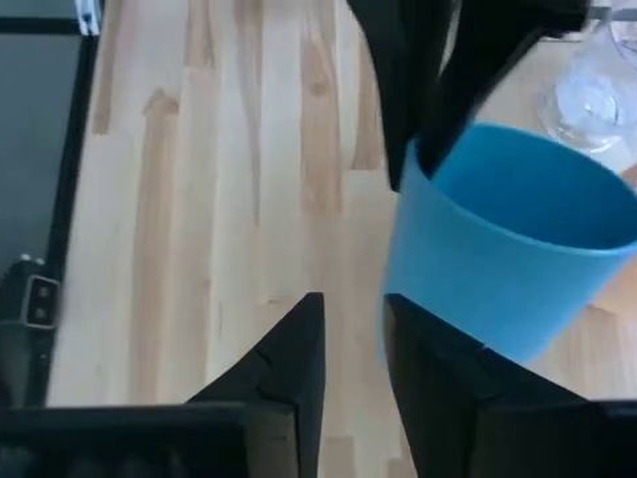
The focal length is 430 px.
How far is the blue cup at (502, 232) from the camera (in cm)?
12.7
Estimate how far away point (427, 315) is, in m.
0.093
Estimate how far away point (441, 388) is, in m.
0.074
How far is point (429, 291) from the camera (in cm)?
14.6
